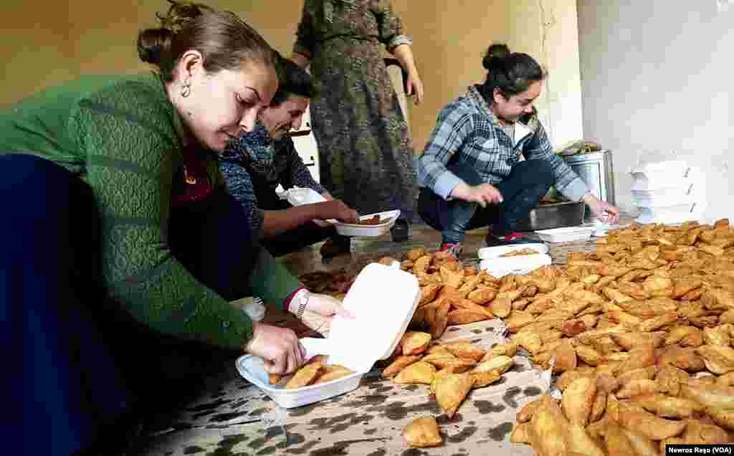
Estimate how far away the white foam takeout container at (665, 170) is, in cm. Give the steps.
Endpoints: (631, 171), (692, 171)
Physical size ~ 26.2 cm
Apparent size = 692 - 631 = 61 px
Focal length ~ 480 px
Depth = focal length * physical size / apparent size = 480 * 26.2 / 61 = 206.2 cm
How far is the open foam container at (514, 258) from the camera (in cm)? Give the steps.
Endpoints: (478, 264), (550, 256)
Physical size ~ 23.8 cm
Apparent size = sqrt((550 - 478)**2 + (264 - 256)**2) = 72 px
Depth = focal length * physical size / apparent size = 480 * 23.8 / 72 = 158.7 cm
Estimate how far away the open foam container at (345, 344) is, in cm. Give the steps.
Endpoints: (261, 390), (416, 278)
Physical size ~ 38.7 cm
Apparent size = sqrt((416 - 261)**2 + (390 - 278)**2) = 191 px
Depth = focal length * physical size / apparent size = 480 * 38.7 / 191 = 97.3 cm
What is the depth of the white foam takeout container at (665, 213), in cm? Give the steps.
Endpoints: (635, 216), (703, 211)
Physical size ~ 29.2 cm
Apparent size = sqrt((703 - 635)**2 + (216 - 211)**2) = 68 px
Depth = focal length * physical size / apparent size = 480 * 29.2 / 68 = 206.1 cm
